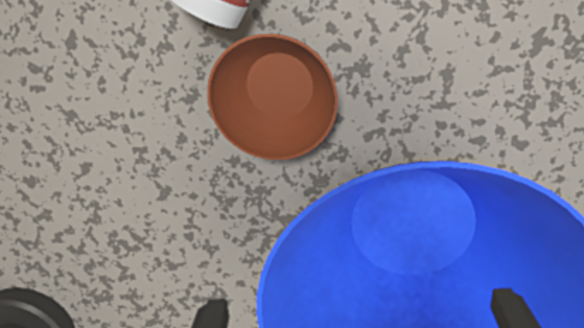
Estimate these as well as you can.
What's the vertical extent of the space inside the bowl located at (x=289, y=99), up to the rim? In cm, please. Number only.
3.3
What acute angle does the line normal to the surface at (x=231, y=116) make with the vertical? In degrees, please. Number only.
63
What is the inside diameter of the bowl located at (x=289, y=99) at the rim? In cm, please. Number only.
8.4
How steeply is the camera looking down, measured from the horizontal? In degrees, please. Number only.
64
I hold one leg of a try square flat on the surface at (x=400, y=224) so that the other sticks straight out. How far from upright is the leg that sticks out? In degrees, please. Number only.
0
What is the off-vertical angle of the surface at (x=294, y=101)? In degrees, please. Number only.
90
